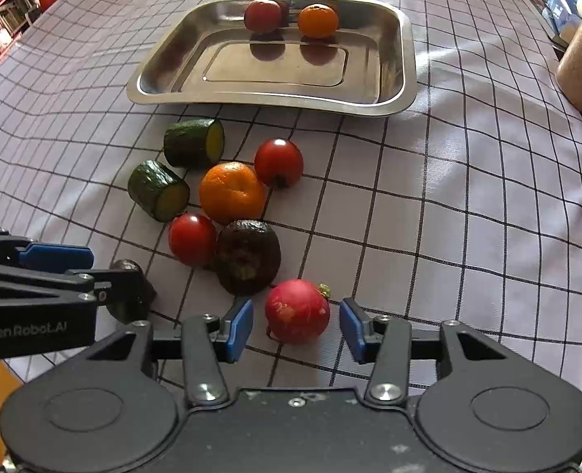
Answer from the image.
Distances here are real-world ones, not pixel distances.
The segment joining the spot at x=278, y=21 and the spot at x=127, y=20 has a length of 30.7 centimetres.
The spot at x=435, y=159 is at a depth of 21.3 centimetres.
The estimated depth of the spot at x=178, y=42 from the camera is 27.0 centimetres.
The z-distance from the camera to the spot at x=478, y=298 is 17.5 centimetres.
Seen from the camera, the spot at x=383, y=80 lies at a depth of 24.1 centimetres.
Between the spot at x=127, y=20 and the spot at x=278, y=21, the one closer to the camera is the spot at x=278, y=21.
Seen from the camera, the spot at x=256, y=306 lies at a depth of 18.9 centimetres.
